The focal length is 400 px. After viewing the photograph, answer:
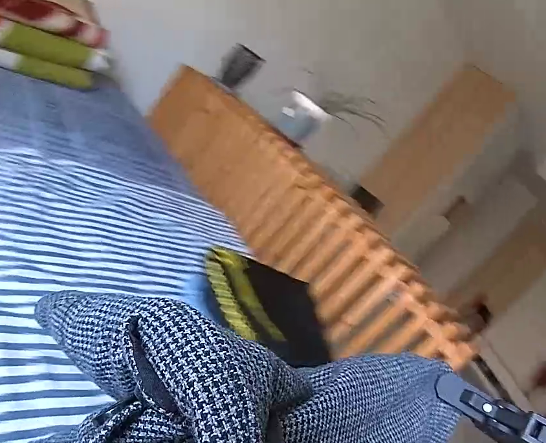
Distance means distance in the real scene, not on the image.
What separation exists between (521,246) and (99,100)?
5.08m

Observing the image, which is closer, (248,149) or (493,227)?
(248,149)

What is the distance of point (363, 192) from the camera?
371.7 centimetres

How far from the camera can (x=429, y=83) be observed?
3293mm

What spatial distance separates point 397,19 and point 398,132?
1.28 meters

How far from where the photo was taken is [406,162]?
140.03 inches

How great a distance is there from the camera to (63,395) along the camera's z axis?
0.38m

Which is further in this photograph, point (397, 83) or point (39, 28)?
point (397, 83)

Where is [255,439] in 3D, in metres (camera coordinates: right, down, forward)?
(-0.004, 0.053, 0.088)

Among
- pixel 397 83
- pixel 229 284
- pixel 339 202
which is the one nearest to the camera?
pixel 229 284

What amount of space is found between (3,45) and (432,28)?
2.90 m

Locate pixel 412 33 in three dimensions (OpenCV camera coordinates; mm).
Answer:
(1074, -1499, 2710)

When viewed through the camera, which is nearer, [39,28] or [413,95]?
[39,28]

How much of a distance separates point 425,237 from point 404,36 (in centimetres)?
217.2

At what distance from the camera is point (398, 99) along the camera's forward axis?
10.616ft

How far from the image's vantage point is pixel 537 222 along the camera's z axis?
4442mm

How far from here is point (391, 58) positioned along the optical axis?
2.80 m

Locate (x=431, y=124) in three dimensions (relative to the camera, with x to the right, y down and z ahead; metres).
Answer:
(1.470, -0.966, 3.475)

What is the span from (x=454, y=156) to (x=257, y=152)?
2.73m

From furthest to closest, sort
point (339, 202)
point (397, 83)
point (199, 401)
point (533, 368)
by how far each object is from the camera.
point (533, 368) → point (397, 83) → point (339, 202) → point (199, 401)

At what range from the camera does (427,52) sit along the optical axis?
2.95m

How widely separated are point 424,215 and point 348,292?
9.779 feet

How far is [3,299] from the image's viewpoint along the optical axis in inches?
16.67
